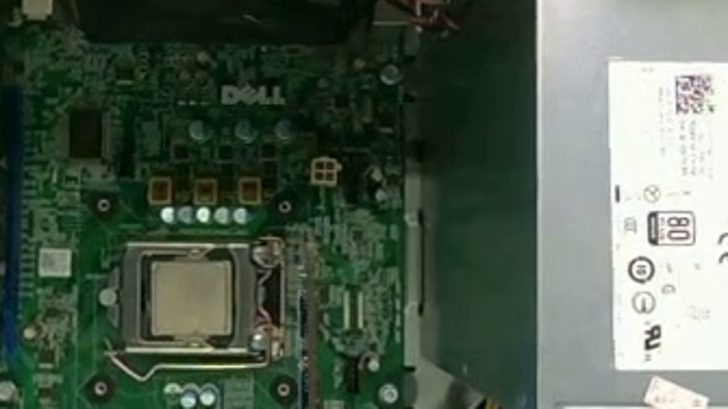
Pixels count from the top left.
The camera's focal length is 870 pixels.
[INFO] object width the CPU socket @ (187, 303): 2.1 in
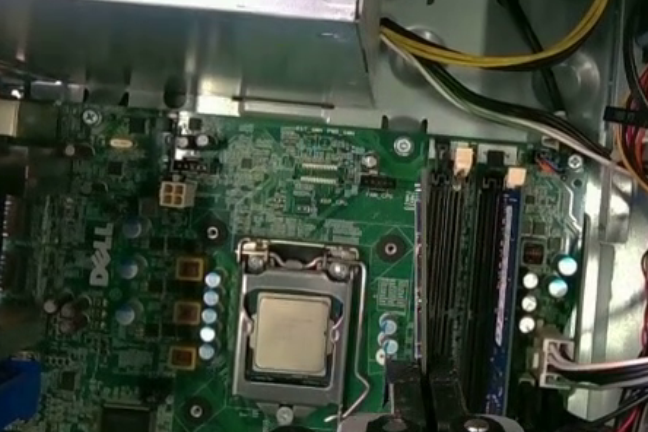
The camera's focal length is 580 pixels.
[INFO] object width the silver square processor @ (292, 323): 1.2 in
